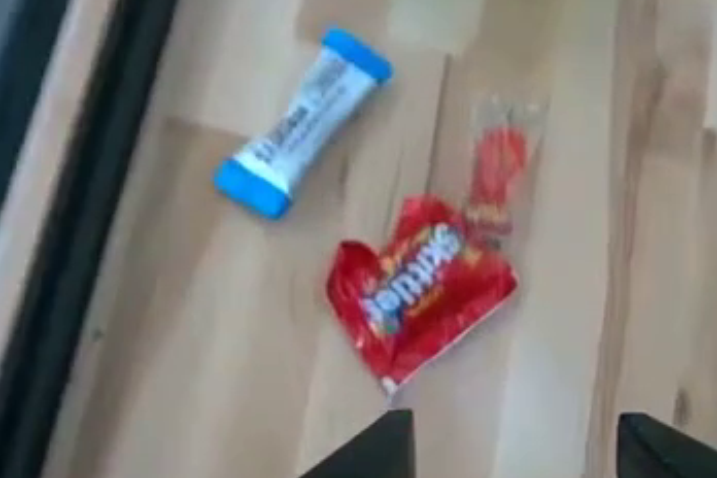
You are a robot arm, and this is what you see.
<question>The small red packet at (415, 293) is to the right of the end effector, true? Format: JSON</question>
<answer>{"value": false}</answer>
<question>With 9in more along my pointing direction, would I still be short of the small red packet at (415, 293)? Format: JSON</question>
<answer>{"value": false}</answer>
